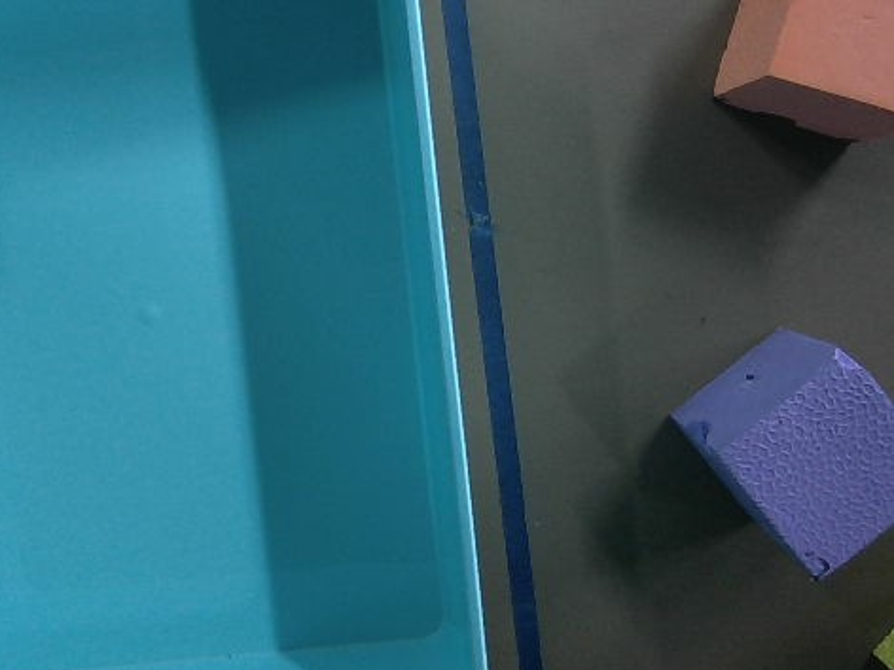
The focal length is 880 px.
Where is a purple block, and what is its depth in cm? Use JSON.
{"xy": [805, 451], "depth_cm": 31.7}
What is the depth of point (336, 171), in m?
0.37
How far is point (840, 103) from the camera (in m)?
0.32
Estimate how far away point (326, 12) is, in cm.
36.5
